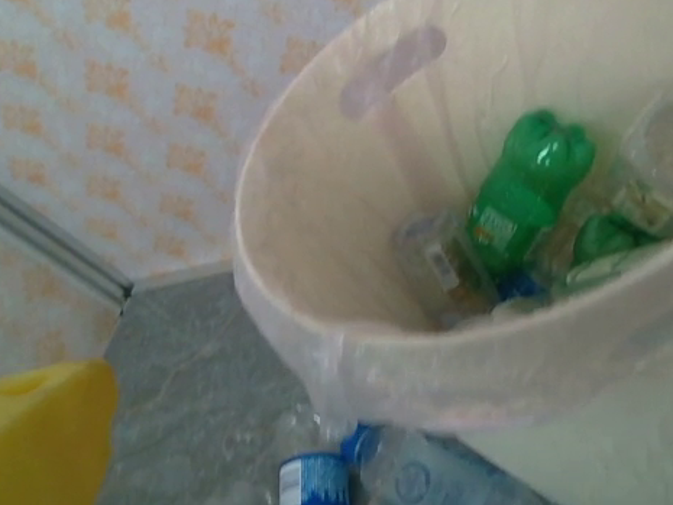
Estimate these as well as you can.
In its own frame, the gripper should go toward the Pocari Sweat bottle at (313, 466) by 2.7 inches to the left and 12.9 inches down.
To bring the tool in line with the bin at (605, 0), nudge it right.
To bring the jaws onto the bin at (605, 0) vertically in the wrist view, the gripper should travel 0.8 inches up.
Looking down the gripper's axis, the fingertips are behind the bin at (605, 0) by 10.9 inches.
